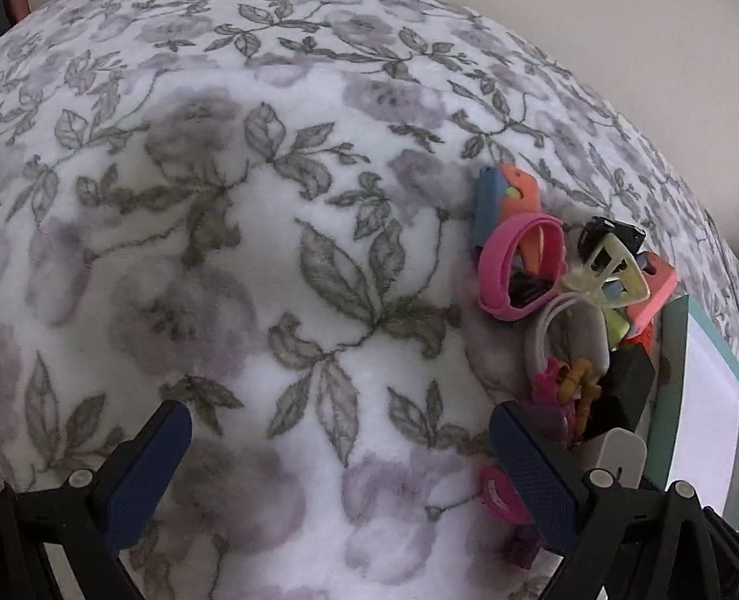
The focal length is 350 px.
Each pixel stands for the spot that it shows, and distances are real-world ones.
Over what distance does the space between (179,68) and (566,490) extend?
1.010ft

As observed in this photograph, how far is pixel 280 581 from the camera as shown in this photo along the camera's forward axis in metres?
0.114

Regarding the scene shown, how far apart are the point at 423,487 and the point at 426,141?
19.8cm

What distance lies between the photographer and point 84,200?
14.3cm

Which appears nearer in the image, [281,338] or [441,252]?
[281,338]

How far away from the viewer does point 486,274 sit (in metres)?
0.164

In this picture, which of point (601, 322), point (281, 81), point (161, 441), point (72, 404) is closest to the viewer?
point (161, 441)

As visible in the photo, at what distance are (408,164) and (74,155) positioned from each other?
0.212m

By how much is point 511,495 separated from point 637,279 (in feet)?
0.432

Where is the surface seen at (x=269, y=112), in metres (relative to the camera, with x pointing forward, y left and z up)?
(0.187, 0.059, 0.115)

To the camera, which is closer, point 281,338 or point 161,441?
point 161,441

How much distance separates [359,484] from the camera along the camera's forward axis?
138mm

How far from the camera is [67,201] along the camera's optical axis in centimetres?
14.0

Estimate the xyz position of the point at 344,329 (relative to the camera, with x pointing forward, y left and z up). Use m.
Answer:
(0.158, 0.011, -0.013)

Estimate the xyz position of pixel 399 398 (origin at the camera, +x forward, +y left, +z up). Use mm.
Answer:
(154, -14, -44)

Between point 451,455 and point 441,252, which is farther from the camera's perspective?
point 441,252

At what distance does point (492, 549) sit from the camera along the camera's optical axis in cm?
14.1

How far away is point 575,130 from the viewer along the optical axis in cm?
27.3

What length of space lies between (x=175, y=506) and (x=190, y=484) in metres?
0.013

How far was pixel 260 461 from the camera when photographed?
131 mm

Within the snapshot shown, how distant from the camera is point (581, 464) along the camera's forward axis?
127 millimetres

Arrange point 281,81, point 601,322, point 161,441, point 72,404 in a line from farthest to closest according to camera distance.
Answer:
point 281,81 → point 601,322 → point 72,404 → point 161,441

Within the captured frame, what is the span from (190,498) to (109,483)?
2.93 inches
